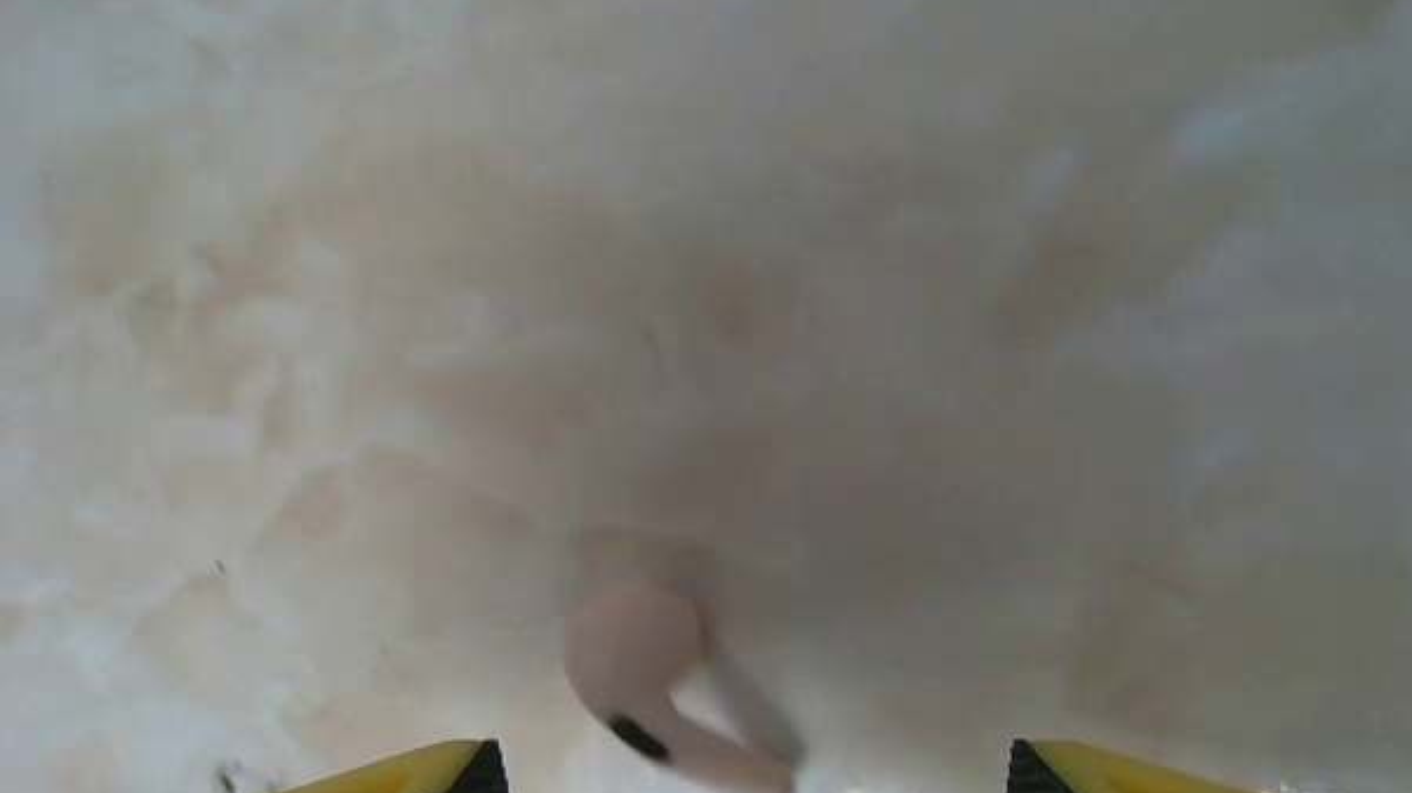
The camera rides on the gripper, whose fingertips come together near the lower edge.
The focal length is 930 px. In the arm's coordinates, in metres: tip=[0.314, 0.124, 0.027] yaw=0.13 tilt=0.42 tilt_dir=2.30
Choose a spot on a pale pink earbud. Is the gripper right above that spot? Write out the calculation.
Pale pink earbud: pixel (641, 638)
Spot straight below the gripper: (796, 715)
Error right in the picture ~ -0.016 m
Error up in the picture ~ 0.011 m
Picture right, in the arm's axes = (cos(yaw), sin(yaw)) = (cos(0.13), sin(0.13)) = (0.992, 0.130)
Picture up, in the arm's axes = (-sin(yaw), cos(yaw)) = (-0.130, 0.992)
Move = error right * picture right + error up * picture up = -0.016 * (0.992, 0.130) + 0.011 * (-0.130, 0.992) = (-0.017, 0.009) m
New position = tip + move = (0.314, 0.124) + (-0.017, 0.009) = (0.297, 0.133) m
Length of the move = sqrt((-0.017)**2 + 0.009**2) = 0.019 m
Lined up (within 0.02 m)? 0.019 < 0.02, so yes
